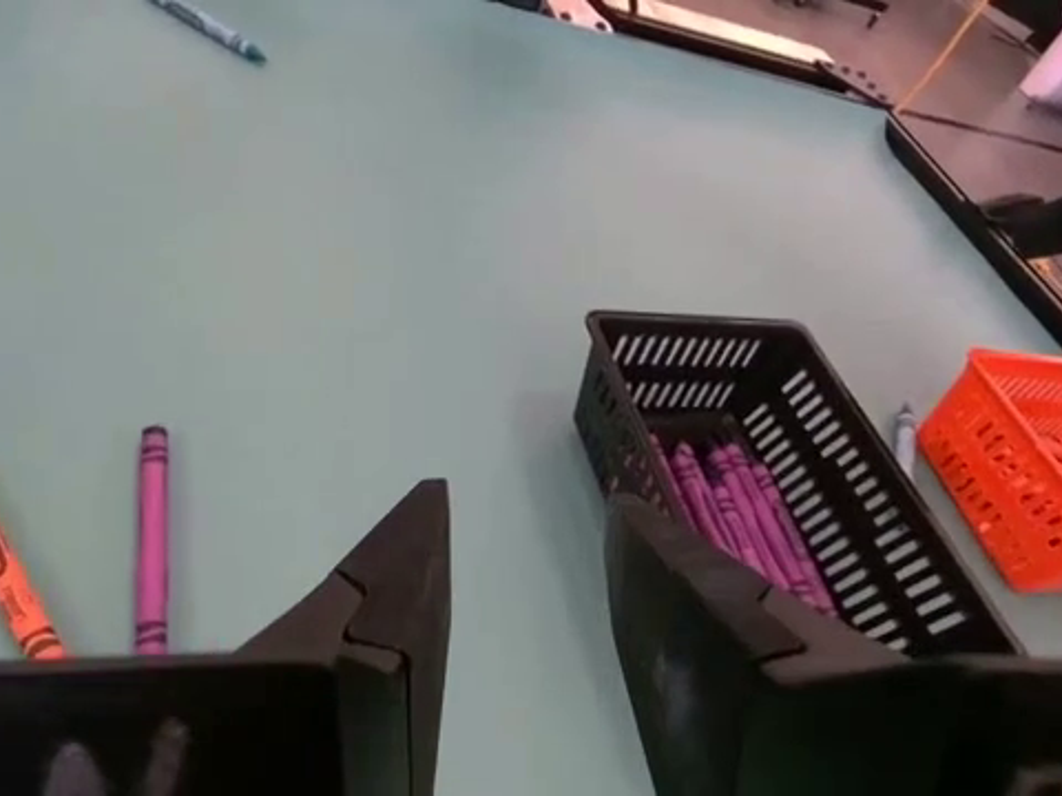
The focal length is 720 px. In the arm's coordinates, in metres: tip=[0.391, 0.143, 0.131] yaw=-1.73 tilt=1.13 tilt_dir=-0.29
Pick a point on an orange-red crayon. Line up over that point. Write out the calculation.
Orange-red crayon: at (29, 626)
Where the gripper would land: (393, 766)
Offset right in the picture ≈ -0.101 m
Offset up in the picture ≈ 0.023 m
Picture right, in the arm's axes = (cos(yaw), sin(yaw)) = (cos(-1.73), sin(-1.73)) = (-0.159, -0.987)
Picture up, in the arm's axes = (-sin(yaw), cos(yaw)) = (0.987, -0.159)
Move = offset right × picture right + offset up × picture up = -0.101 × (-0.159, -0.987) + 0.023 × (0.987, -0.159) = (0.039, 0.096) m
Goal = tip + move = (0.391, 0.143) + (0.039, 0.096) = (0.430, 0.239) m
Distance to move = √(0.039² + 0.096²) = 0.104 m
Already lined up (within 0.02 m)? 0.104 ≥ 0.02, so no
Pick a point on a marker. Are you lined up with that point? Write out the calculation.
Marker: at (153, 496)
Where the gripper would land: (393, 766)
Offset right in the picture ≈ -0.082 m
Offset up in the picture ≈ 0.068 m
Picture right, in the arm's axes = (cos(yaw), sin(yaw)) = (cos(-1.73), sin(-1.73)) = (-0.159, -0.987)
Picture up, in the arm's axes = (-sin(yaw), cos(yaw)) = (0.987, -0.159)
Move = offset right × picture right + offset up × picture up = -0.082 × (-0.159, -0.987) + 0.068 × (0.987, -0.159) = (0.080, 0.070) m
Goal = tip + move = (0.391, 0.143) + (0.080, 0.070) = (0.471, 0.213) m
Distance to move = √(0.080² + 0.070²) = 0.106 m
Lined up (within 0.02 m)? 0.106 ≥ 0.02, so no
